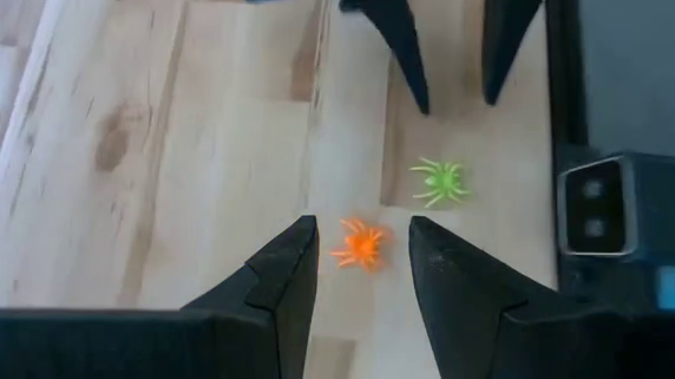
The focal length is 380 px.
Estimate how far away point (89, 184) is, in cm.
21.4
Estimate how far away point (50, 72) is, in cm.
23.1
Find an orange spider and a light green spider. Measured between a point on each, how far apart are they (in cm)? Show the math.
Orange spider: pixel (360, 253), depth: about 20.4 cm
Light green spider: pixel (444, 176), depth: about 21.2 cm
Difference in the image plane: about 6.2 cm
Depth difference = 21.2 - 20.4 = 0.8 cm
Straight-line distance = sqrt(difference in the image plane^2 + depth difference^2) = sqrt(6.2^2 + 0.8^2) = 6.3 cm
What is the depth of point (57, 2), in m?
0.242
